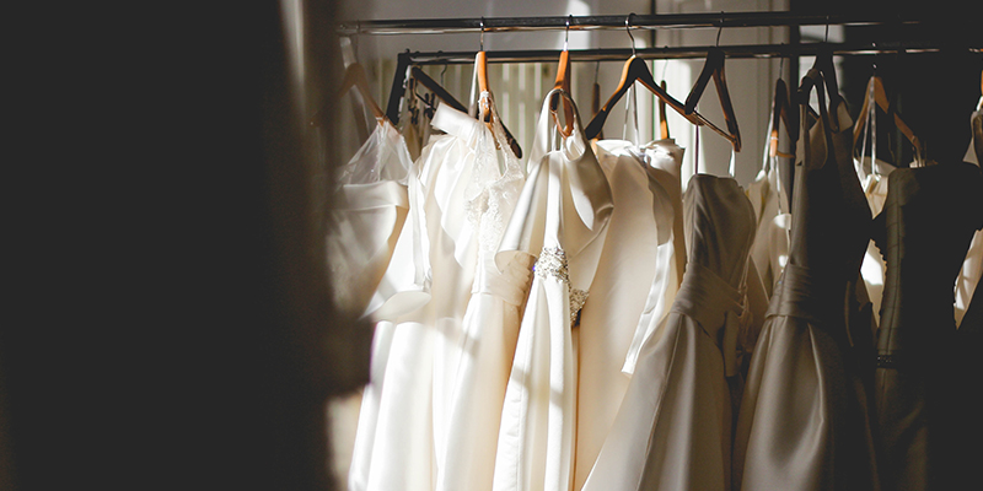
Input: Check the length of the metal clothing rail at column 612, row 21. Reply in plain English.
Output: Best guess, 4.3 feet.
Input: dist the metal clothing rail at column 612, row 21 to the wooden hanger at column 648, row 82? Reply in plain English.
Output: Straight line: 0.6 feet.
